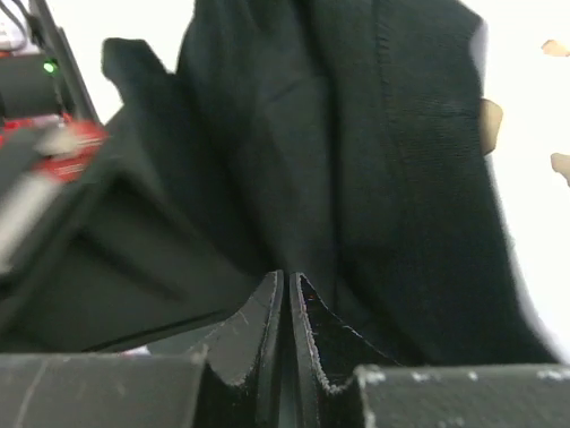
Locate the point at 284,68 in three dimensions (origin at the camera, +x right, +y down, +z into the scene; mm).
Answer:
(0, -47, 145)

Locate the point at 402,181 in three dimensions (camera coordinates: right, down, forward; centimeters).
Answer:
(3.4, -0.9, 12.8)

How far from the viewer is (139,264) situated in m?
0.148

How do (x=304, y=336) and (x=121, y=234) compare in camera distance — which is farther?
(x=121, y=234)

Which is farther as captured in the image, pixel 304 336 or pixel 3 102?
pixel 3 102

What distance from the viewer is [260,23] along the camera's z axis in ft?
0.482

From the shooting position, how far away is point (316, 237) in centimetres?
15.4

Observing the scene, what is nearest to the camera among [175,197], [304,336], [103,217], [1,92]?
[304,336]

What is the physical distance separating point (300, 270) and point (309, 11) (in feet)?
0.283

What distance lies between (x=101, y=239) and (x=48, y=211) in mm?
24

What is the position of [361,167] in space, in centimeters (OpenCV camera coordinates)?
(2.3, -1.4, 13.6)

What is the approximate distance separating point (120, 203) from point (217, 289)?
0.154 feet

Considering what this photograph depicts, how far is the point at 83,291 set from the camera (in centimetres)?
13.6

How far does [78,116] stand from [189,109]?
1.030 ft

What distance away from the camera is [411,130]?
0.396 ft

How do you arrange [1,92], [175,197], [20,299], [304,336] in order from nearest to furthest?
[304,336] → [20,299] → [175,197] → [1,92]

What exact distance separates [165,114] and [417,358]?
5.14 inches

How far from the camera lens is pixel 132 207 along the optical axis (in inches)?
5.84

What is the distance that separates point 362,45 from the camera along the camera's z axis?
0.123 meters

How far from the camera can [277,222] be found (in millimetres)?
168

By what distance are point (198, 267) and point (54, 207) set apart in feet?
0.183

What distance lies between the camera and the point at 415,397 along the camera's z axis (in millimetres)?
31

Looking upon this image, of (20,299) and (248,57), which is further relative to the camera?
(248,57)
